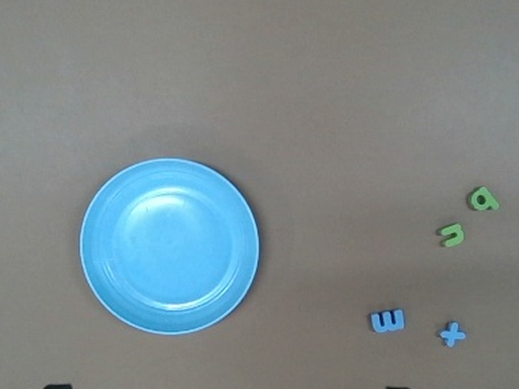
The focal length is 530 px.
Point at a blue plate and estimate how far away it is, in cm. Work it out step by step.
Pixel: (170, 246)
Edges: (79, 246), (259, 246)
Size in the image = 259 - 79 = 180 px
True size: about 20.0 cm
Distance from the camera = focal length * true size / size in the image = 530 * 20.0 / 180 = 58.9 cm
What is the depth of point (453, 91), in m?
0.601
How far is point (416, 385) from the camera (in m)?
0.638
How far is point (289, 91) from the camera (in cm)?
59.6
